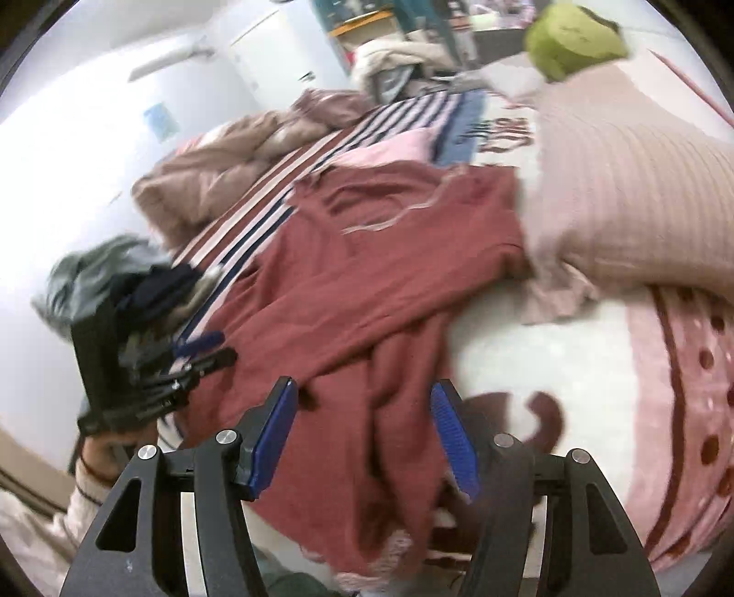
| farther-by the spot at pixel (155, 307) vs the spot at pixel (376, 359) (m) | 0.175 |
| the spot at pixel (211, 127) depth (m) | 2.237 |
| which farther the spot at pixel (421, 381) vs the spot at pixel (362, 276) | spot at pixel (362, 276) |
| the spot at pixel (155, 307) → the spot at pixel (376, 359) length (m) | 0.369 |
| camera depth of the spot at pixel (512, 177) (m) | 0.271 |
| the spot at pixel (223, 235) range from camera (m) | 0.610 |
| range the spot at pixel (421, 381) to the spot at pixel (223, 235) (m) | 0.626 |
